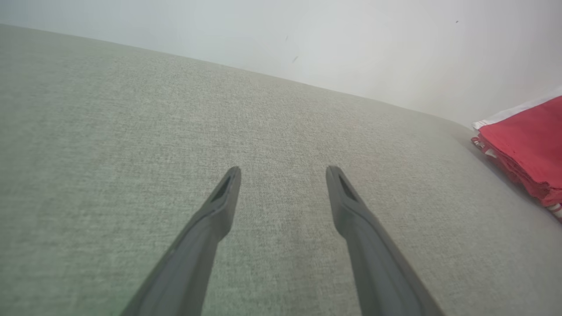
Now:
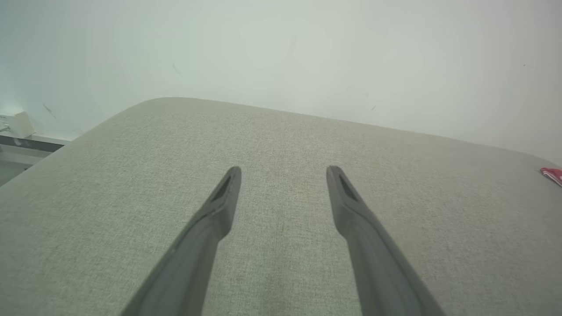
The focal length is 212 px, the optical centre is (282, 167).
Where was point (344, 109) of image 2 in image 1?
[256, 57]
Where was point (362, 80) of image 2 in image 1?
[279, 16]
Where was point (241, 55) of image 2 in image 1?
out of view
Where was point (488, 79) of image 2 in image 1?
[421, 33]
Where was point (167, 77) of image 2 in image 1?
out of view
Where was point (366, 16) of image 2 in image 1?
out of view
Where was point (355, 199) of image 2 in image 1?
on the gripper
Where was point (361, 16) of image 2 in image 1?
out of view
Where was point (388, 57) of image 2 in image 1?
out of view
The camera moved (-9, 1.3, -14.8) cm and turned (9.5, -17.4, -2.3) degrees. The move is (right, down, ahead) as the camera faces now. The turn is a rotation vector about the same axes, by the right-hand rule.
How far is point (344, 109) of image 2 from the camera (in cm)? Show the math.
In image 1: (256, 57)
Lens distortion: small
Without the rotation = (256, 57) rotated by (-9.5, 17.4, 2.3) degrees = (324, 98)
Disparity in x = 324 − 344 = -20 px
Pixels from centre = 324 − 282 = 42 px
Depth = (focal length × move right − pixels from centre × move ahead) ÷ disparity = (212 × (-9) − 42 × (-14.8)) ÷ (-20) = (-1908 − (-621.6)) ÷ (-20) = -1286.4 ÷ (-20) = 64.3 cm
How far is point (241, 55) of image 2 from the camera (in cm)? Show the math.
In image 1: out of view, so can't triangulate
Estimated depth ≈ 57.9 cm
